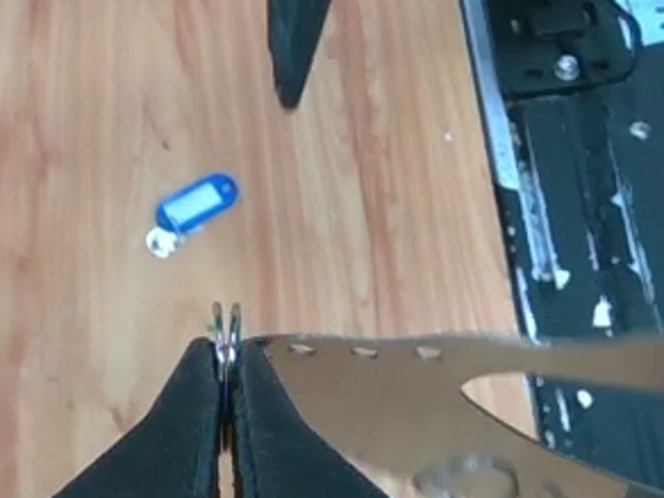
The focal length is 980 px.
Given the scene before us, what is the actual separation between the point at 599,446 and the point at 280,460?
0.411 m

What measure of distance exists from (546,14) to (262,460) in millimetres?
505

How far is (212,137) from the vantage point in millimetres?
556

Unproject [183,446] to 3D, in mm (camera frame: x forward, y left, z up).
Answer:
(101, 16, -20)

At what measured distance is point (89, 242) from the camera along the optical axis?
535 mm

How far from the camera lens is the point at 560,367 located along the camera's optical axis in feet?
1.597

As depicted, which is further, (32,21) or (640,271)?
(32,21)

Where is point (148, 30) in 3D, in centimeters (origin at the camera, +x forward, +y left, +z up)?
(58.6, 11.2, 13.2)

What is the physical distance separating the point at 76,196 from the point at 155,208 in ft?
0.157

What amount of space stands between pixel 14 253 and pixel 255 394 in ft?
1.473

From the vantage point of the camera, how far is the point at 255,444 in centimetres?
10.3

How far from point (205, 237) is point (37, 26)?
0.606 ft

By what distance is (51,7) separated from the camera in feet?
1.961

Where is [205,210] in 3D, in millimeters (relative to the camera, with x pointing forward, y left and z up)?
(536, 71, 21)

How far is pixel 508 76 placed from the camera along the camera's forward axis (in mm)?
555

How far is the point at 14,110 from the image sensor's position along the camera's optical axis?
1.872 feet

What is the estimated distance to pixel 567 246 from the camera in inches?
20.46

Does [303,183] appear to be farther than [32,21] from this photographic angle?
No

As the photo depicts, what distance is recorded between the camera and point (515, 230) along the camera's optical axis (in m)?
0.525

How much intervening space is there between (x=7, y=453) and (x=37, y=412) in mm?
25
